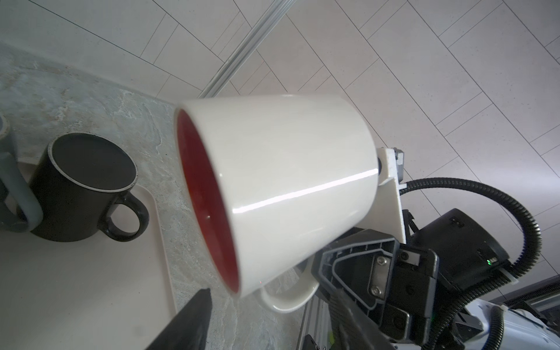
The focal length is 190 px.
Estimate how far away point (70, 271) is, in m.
0.22
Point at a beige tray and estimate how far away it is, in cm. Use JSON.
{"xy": [86, 294], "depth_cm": 22.1}
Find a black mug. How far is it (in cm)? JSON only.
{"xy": [84, 176], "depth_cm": 19.7}
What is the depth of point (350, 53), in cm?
58.2
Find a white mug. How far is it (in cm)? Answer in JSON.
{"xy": [278, 157], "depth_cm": 7.8}
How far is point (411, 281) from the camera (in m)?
0.15
